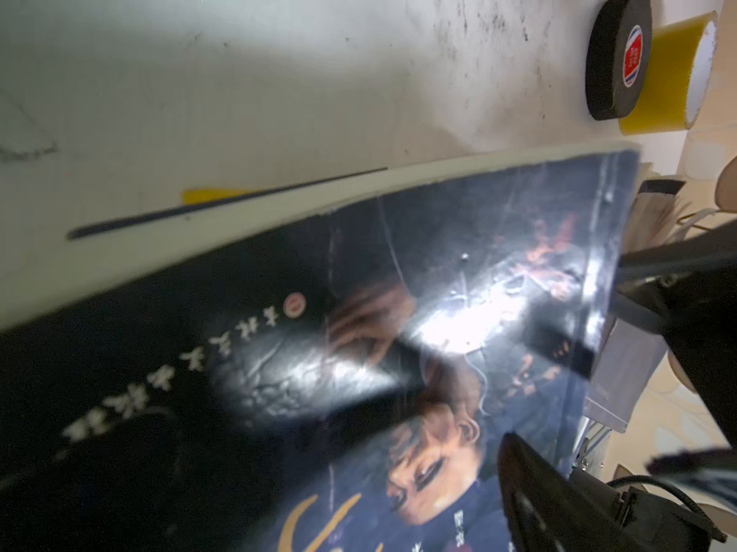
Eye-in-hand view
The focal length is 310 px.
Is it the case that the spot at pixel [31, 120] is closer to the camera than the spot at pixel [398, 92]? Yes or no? yes
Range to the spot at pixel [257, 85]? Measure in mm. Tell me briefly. The camera is 106 mm from the spot at pixel [257, 85].
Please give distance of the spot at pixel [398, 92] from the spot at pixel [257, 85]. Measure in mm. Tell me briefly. About 67 mm, straight-line.
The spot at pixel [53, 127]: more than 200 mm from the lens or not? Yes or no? no
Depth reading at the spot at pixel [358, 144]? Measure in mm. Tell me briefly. Maybe 136 mm.
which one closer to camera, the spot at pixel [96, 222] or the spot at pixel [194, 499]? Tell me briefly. The spot at pixel [194, 499] is nearer the lens.
